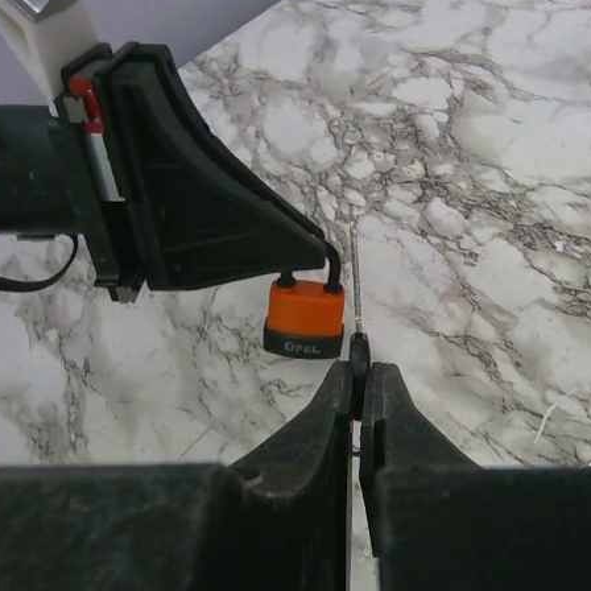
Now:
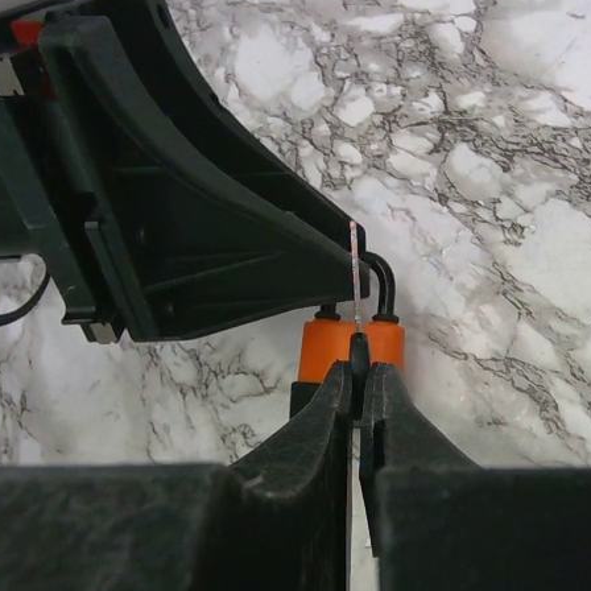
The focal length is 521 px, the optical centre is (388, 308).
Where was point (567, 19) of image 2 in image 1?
[510, 122]
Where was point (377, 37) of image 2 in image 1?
[377, 118]
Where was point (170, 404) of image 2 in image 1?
[218, 366]
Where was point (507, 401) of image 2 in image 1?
[464, 362]
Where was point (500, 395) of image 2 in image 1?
[460, 358]
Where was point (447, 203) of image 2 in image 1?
[426, 237]
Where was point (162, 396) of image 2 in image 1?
[211, 361]
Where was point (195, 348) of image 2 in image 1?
[237, 328]
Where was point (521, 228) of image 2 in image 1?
[476, 255]
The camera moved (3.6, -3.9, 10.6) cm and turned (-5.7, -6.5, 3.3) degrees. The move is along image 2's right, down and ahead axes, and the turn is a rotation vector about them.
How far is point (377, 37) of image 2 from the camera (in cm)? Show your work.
In image 1: (377, 118)
Lens distortion: small
Corrected for the turn = (377, 118) rotated by (5.7, 6.5, -3.3) degrees = (424, 55)
Parallax in x = 424 - 377 = 47 px
Pixels from centre = 424 - 388 = 36 px
Depth = (focal length * move right - pixels from centre * move ahead) / parallax = (521 * 3.6 - 36 * 10.6) / 47 = (1875.6 - 381.6) / 47 = 1494 / 47 = 31.8 cm
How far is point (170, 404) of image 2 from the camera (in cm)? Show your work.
In image 1: (218, 366)
Lens distortion: small
Corrected for the turn = (218, 366) rotated by (5.7, 6.5, -3.3) degrees = (284, 321)
Parallax in x = 284 - 170 = 114 px
Pixels from centre = 284 - 388 = -104 px
Depth = (focal length * move right - pixels from centre * move ahead) / parallax = (521 * 3.6 - (-104) * 10.6) / 114 = (1875.6 - (-1102.4)) / 114 = 2978 / 114 = 26.1 cm
